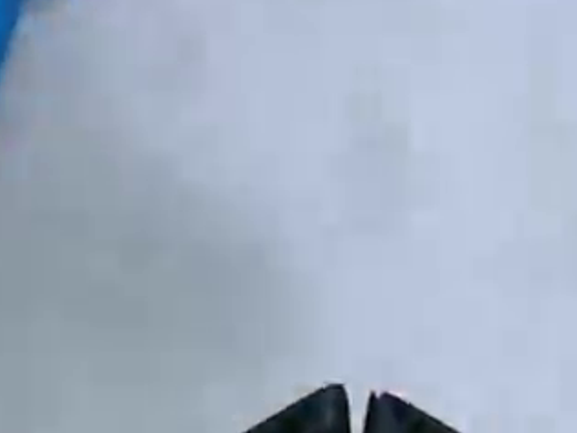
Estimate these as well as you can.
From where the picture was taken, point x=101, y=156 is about 15.6 cm away.
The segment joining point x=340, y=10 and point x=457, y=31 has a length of 2.1 cm.
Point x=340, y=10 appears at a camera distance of 14.7 cm.
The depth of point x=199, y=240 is 15.6 cm.
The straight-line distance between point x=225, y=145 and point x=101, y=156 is 2.3 cm.
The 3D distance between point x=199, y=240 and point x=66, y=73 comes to 3.7 cm.
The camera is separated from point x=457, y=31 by 14.5 cm.
